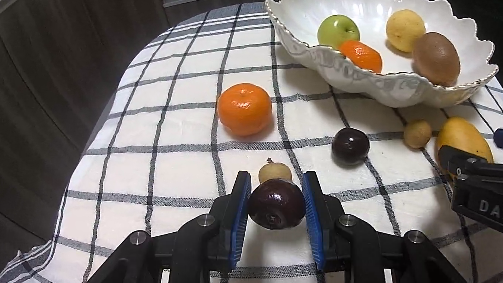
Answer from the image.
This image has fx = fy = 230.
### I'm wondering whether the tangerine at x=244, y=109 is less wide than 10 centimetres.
Yes

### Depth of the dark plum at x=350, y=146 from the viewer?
Looks like 16.4 centimetres.

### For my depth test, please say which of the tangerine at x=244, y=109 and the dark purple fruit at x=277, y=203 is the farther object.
That's the tangerine.

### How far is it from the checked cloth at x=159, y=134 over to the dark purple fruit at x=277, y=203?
Somewhere around 15.8 centimetres.

